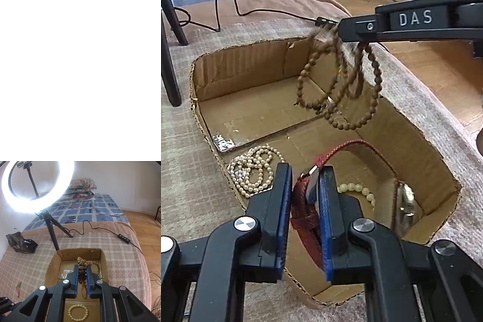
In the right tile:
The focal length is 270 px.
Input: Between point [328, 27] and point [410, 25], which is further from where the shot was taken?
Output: I'd go with point [328, 27].
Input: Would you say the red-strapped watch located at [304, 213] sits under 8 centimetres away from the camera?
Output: No
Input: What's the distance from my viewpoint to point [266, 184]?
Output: That's 25.4 centimetres.
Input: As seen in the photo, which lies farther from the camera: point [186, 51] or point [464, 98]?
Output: I think point [464, 98].
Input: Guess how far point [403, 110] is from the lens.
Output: About 36.8 centimetres.
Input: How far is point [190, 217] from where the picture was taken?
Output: Point [190, 217] sits about 22.1 centimetres away.
